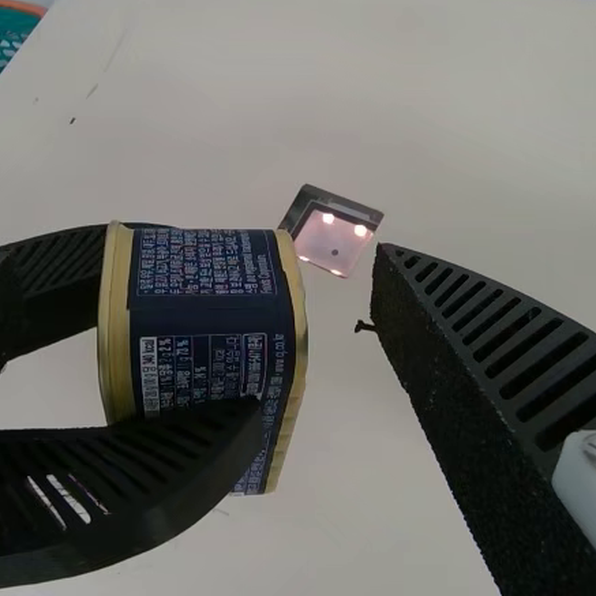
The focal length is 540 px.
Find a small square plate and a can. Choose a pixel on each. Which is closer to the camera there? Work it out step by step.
Small square plate: pixel (334, 235), depth ≈ 36.3 cm
Can: pixel (207, 310), depth ≈ 12.8 cm
Depths: 12.8 < 36.3
Closer to the camera: can
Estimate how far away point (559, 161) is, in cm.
32.8
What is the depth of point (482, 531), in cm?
7.9
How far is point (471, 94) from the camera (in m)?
0.365
